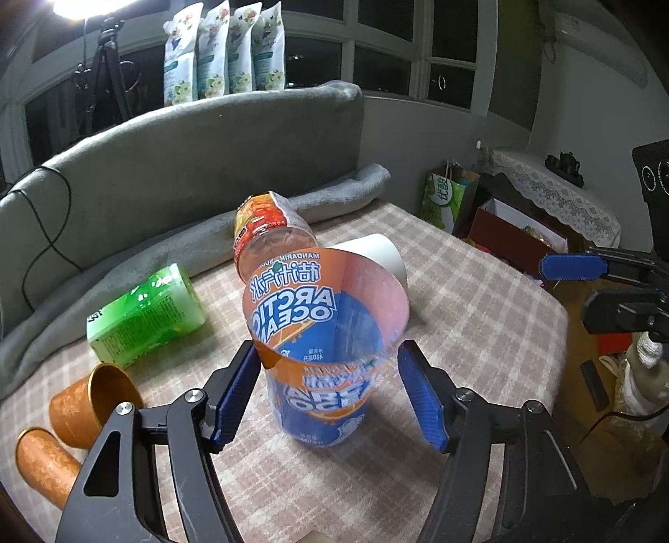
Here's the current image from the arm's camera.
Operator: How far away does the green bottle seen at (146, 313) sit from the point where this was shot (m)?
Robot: 0.176 m.
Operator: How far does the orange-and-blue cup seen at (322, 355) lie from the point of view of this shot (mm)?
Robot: 88 mm.
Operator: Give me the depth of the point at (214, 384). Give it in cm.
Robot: 7.9 cm.
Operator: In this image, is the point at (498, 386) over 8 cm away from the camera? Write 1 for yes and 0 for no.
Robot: 1
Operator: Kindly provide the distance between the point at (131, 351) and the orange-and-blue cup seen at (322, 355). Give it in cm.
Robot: 19.9 cm.
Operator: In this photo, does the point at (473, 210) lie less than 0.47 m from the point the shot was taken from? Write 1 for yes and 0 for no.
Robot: 0
